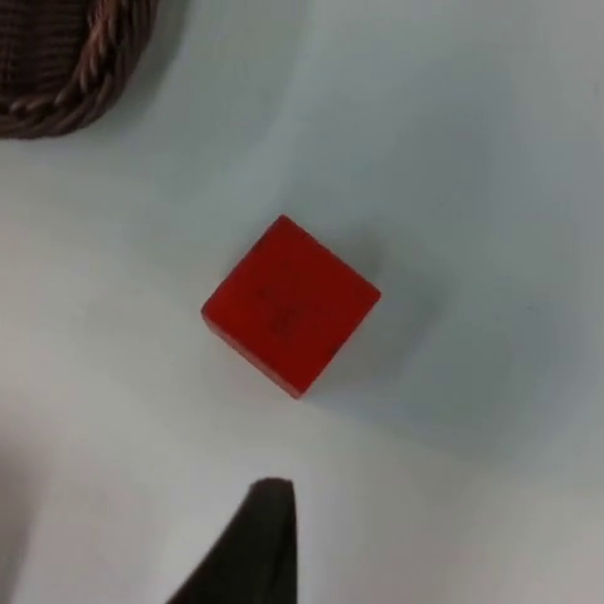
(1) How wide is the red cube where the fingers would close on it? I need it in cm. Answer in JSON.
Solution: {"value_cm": 5.0}
